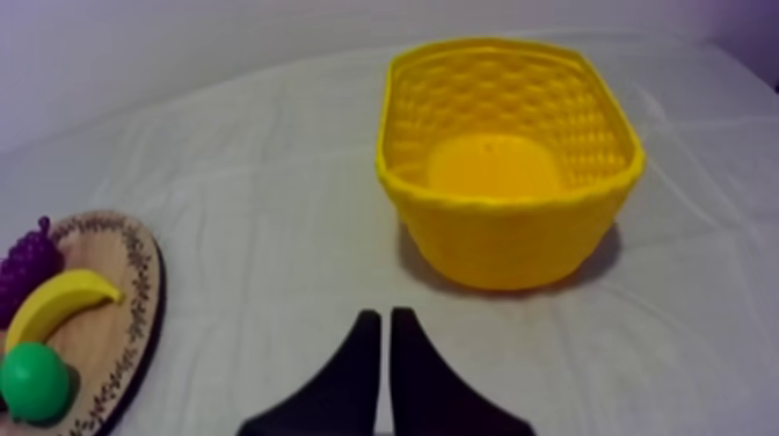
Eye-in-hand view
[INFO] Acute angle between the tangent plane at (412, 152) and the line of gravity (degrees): 14 degrees
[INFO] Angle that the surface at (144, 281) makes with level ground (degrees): 8 degrees
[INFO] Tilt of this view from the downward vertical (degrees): 44 degrees
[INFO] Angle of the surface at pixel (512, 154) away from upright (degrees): 89 degrees
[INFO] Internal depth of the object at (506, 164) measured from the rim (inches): 4.0 in
